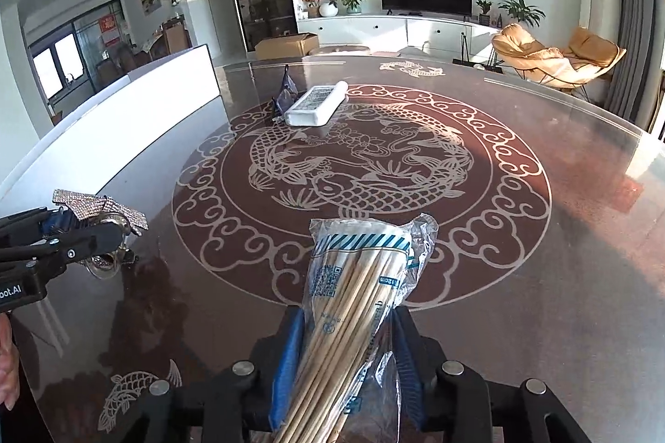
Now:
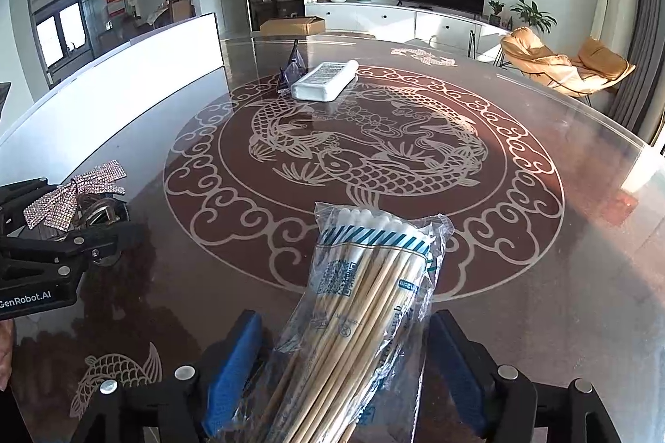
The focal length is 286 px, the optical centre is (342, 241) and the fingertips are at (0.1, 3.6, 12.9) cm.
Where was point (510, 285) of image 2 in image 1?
[493, 289]
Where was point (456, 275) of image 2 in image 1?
[441, 283]
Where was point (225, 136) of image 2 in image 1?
[226, 168]
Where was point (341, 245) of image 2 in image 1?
[327, 252]
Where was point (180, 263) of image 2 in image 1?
[193, 289]
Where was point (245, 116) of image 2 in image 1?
[243, 147]
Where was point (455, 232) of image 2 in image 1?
[440, 242]
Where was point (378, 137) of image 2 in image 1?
[367, 157]
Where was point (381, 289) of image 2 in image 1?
[363, 287]
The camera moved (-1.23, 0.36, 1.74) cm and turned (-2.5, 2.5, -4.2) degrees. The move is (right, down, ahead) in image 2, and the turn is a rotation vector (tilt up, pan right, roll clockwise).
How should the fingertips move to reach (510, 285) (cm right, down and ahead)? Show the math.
Match in image 1: (493, 289)
Lens distortion: too large to triangulate
Depth ~ 14.1 cm
Right of the camera ~ 9.5 cm
Down from the camera ~ 2.5 cm
From the fingertips = (right, down, depth) - fingertips = (9.5, 2.5, 14.1) - (0.1, 3.6, 12.9) = (9.4, -1.1, 1.2) cm
If I closed now, would that point be between the fingertips? no
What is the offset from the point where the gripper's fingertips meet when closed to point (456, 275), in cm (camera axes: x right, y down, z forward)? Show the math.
Match in image 1: (441, 283)
Lens distortion: small
Without the rotation = (441, 283) rotated by (2.5, -2.5, 4.2) degrees = (424, 276)
Disparity in x = 424 - 456 = -32 px
Pixels from centre = 424 - 342 = 82 px
Depth = (focal length * move right - pixels from centre * move ahead) / disparity = (286 * (-1.23) - 82 * 1.74) / (-32) = (-351.78 - 142.68) / (-32) = -494.46 / (-32) = 15.5 cm
Right of the camera ~ 6.6 cm
Down from the camera ~ 2.0 cm
From the fingertips = (right, down, depth) - fingertips = (6.6, 2.0, 15.5) - (0.1, 3.6, 12.9) = (6.5, -1.6, 2.6) cm
If I closed now, would that point be between the fingertips? no
